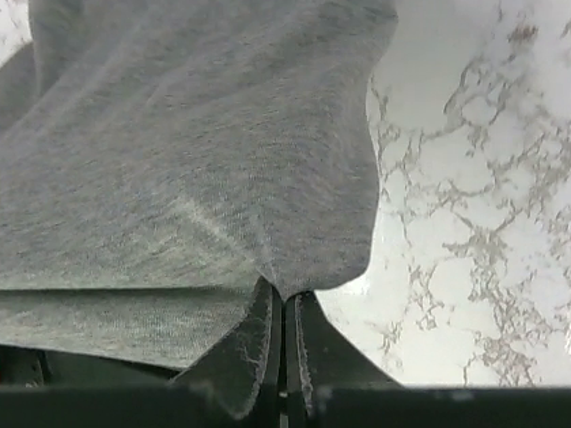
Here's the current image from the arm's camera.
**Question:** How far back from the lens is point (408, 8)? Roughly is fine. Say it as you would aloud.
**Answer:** eleven inches

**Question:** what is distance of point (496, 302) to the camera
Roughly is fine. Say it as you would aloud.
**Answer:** twelve inches

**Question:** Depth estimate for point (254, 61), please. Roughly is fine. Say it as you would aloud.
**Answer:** nine inches

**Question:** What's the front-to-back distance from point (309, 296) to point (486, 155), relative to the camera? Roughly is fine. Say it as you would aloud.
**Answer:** six inches

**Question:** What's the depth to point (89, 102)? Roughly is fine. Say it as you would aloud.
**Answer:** ten inches

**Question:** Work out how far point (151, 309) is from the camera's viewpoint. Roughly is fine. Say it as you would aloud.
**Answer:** seven inches

